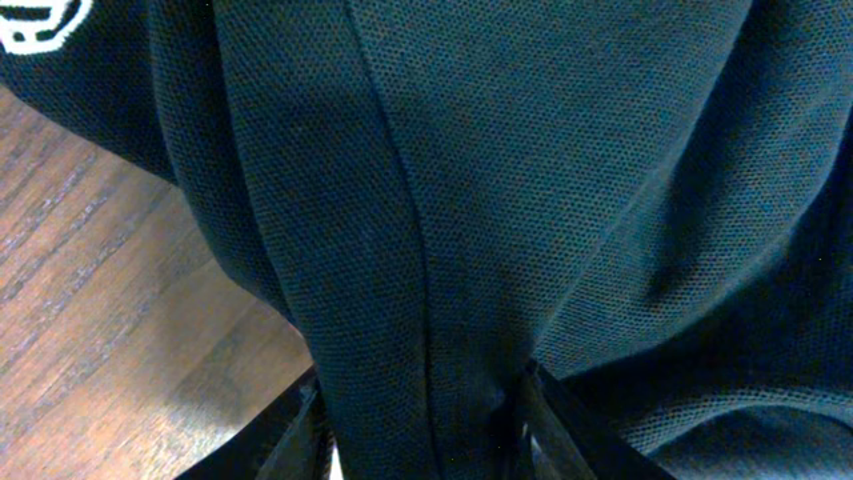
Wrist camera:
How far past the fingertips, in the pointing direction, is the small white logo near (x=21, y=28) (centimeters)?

0.9 cm

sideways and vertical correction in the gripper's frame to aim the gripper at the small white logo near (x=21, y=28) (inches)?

2.7 in left; 2.9 in up

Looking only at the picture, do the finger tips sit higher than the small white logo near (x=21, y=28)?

no

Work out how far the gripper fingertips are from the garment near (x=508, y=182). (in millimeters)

51 mm

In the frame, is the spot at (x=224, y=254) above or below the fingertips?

above

